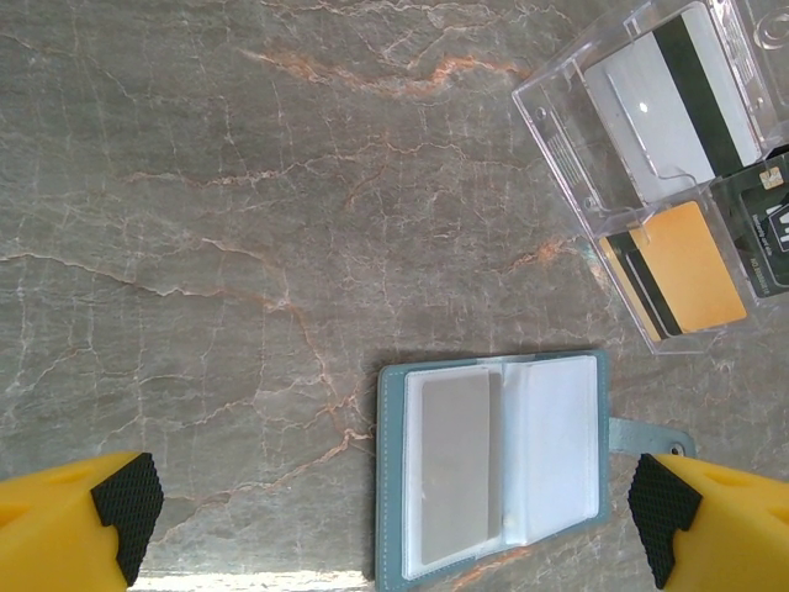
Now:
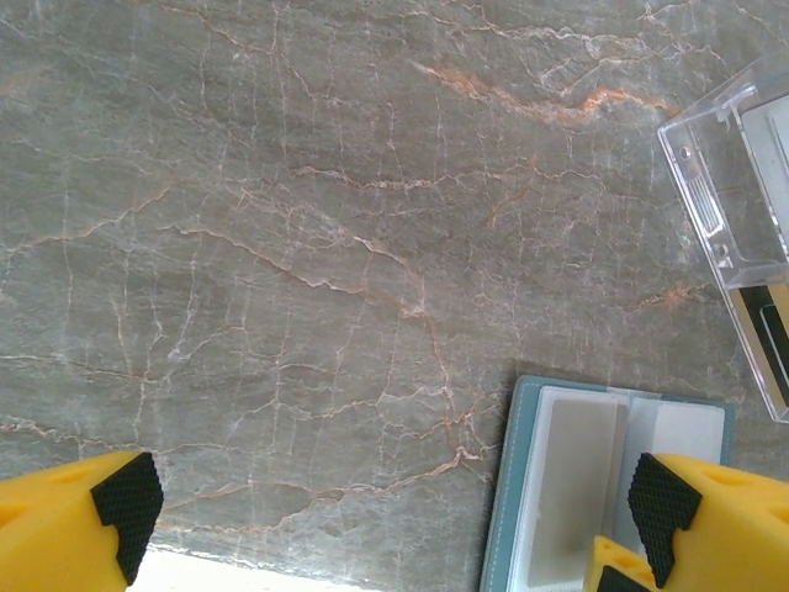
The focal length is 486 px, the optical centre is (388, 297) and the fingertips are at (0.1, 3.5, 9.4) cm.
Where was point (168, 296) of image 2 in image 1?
out of view
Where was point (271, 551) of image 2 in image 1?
[160, 566]
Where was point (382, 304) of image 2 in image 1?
[243, 302]
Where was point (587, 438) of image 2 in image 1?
[463, 411]
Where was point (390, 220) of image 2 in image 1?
[239, 216]
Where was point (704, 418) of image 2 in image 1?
[576, 369]
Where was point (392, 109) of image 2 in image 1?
[225, 101]
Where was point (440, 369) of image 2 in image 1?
[315, 357]
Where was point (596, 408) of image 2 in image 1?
[467, 382]
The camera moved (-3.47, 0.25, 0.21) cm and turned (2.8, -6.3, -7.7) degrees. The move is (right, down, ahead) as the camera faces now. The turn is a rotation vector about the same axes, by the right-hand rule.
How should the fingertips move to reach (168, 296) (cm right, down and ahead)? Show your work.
Same point in image 1: out of view, so can't triangulate
Depth by eye ≈ 16.7 cm
Right of the camera = (x - centre x) * depth / focal length = (168 - 388) * 16.7 / 486 = -7.6 cm
Down from the camera = (y - centre y) * depth / focal length = (296 - 297) * 16.7 / 486 = 0.0 cm
Offset = (right, down, depth) - fingertips = (-7.6, 0.0, 16.7) - (0.1, 3.5, 9.4) = (-7.7, -3.5, 7.3) cm
Is that point where the fingertips would close? no
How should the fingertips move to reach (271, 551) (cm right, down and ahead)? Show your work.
Same point in image 1: (160, 566)
Lens distortion: small
With the camera's turn undone = (160, 566) rotated by (-2.8, 6.3, 7.7) degrees = (183, 555)
Parallax in x = 183 - 271 = -88 px
Pixels from centre = 183 - 388 = -205 px
Depth = (focal length * move right - pixels from centre * move ahead) / parallax = (486 * (-3.47) - (-205) * 0.21) / (-88) = (-1686.42 - (-43.05)) / (-88) = -1643.37 / (-88) = 18.7 cm
Right of the camera = (x - centre x) * depth / focal length = (271 - 388) * 18.7 / 486 = -4.5 cm
Down from the camera = (y - centre y) * depth / focal length = (551 - 297) * 18.7 / 486 = 9.8 cm
Offset = (right, down, depth) - fingertips = (-4.5, 9.8, 18.7) - (0.1, 3.5, 9.4) = (-4.6, 6.3, 9.3) cm
Is that point where the fingertips would close? no
